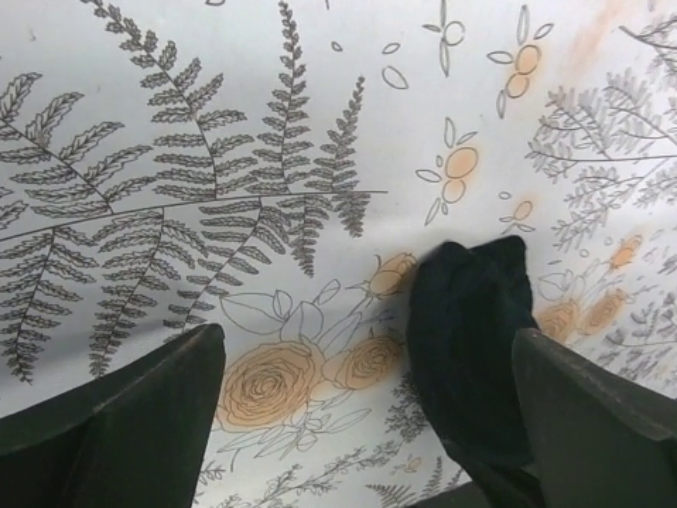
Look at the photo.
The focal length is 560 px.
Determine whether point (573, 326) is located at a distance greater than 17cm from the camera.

Yes

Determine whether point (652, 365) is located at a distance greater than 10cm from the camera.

Yes

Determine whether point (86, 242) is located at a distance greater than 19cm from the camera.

No

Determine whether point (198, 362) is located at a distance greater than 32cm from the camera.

No

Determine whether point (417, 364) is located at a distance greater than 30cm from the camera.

No

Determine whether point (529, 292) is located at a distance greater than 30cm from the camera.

No

